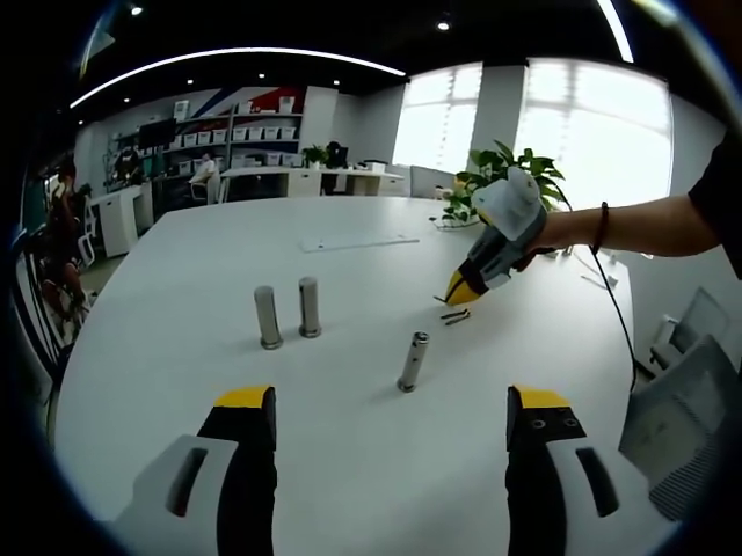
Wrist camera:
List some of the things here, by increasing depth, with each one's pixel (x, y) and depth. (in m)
- silver metal cylinder: [420, 341]; 0.184 m
- silver metal cylinder: [271, 338]; 0.225 m
- silver metal cylinder: [310, 327]; 0.252 m
- green potted plant: [492, 166]; 0.775 m
- white desk: [295, 182]; 2.622 m
- green potted plant: [314, 155]; 3.015 m
- white storage bin: [239, 133]; 3.616 m
- white storage bin: [285, 105]; 3.904 m
- white storage bin: [270, 133]; 3.999 m
- white storage bin: [286, 133]; 4.176 m
- white storage bin: [271, 159]; 4.220 m

